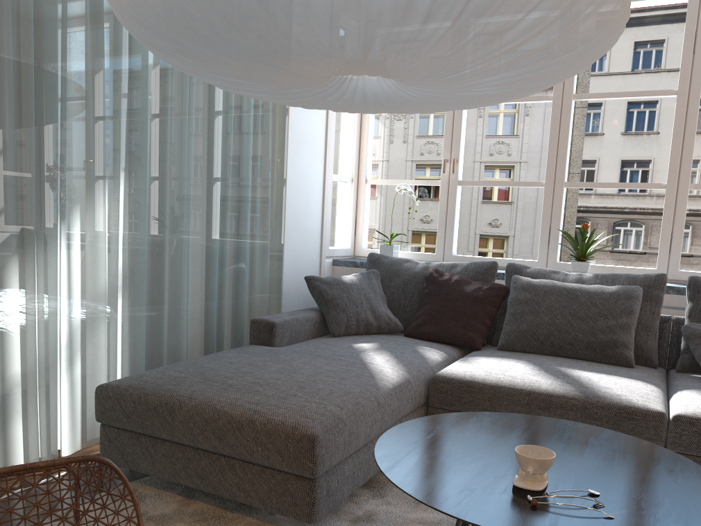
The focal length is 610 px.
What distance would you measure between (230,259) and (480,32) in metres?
2.11

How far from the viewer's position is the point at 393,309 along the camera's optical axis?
11.8ft

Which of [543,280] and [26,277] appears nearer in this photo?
[26,277]

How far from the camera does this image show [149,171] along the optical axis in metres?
2.72

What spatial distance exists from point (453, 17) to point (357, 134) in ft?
10.2

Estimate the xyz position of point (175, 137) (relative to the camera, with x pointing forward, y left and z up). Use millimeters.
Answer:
(2850, 796, 571)

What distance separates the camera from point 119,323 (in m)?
2.60

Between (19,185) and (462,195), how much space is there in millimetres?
61347

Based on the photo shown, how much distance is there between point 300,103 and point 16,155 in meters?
1.00

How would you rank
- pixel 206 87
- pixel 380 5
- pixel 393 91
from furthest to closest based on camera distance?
pixel 206 87
pixel 393 91
pixel 380 5

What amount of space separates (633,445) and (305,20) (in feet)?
4.59

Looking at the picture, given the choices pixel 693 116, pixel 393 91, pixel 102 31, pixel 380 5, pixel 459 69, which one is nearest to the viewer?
pixel 380 5

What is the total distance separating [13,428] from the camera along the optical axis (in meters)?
2.19

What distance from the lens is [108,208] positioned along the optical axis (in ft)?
8.29

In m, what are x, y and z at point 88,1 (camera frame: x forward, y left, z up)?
(2.40, 0.99, 0.98)

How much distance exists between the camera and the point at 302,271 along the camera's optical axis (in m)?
3.92

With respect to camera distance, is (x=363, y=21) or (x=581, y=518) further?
(x=363, y=21)

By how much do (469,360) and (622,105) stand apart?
192 feet

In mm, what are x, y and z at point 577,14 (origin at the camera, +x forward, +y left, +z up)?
(1455, -519, 568)

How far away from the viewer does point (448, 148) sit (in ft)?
13.8

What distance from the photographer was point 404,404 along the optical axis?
2494 mm

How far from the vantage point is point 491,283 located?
11.1ft
